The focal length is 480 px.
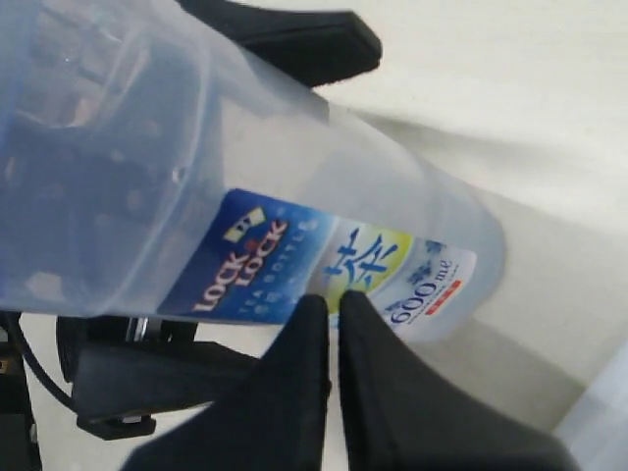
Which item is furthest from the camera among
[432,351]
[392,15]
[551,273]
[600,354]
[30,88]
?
[392,15]

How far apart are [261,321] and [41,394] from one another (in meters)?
0.536

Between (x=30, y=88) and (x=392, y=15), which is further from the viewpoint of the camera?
(x=392, y=15)

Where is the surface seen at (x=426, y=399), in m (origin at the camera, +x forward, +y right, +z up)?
(0.069, 0.016, -0.026)

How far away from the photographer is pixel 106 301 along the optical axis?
0.094m

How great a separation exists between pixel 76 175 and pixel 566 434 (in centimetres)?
15.4

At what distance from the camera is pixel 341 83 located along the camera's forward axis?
29.2 cm

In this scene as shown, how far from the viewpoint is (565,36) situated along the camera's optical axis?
0.631 ft

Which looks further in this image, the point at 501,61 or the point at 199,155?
the point at 501,61

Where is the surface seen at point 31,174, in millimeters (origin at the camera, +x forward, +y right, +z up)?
(74, -43, 7)

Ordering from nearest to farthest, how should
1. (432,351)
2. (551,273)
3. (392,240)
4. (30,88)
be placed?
(30,88) → (392,240) → (551,273) → (432,351)

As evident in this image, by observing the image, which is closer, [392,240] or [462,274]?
[392,240]

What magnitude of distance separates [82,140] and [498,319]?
15.7 cm

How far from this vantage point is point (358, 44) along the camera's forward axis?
122 millimetres

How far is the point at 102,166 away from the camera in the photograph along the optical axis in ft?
0.263

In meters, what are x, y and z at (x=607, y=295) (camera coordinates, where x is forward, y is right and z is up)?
(0.158, 0.095, -0.025)

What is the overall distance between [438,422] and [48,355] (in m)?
0.604

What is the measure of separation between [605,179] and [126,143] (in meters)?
0.157

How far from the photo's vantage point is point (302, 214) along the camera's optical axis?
0.353ft

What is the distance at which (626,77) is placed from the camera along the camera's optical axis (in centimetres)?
17.1

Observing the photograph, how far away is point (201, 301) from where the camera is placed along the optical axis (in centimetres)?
10.9

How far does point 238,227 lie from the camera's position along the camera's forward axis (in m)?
0.100

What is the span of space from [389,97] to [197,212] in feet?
0.616
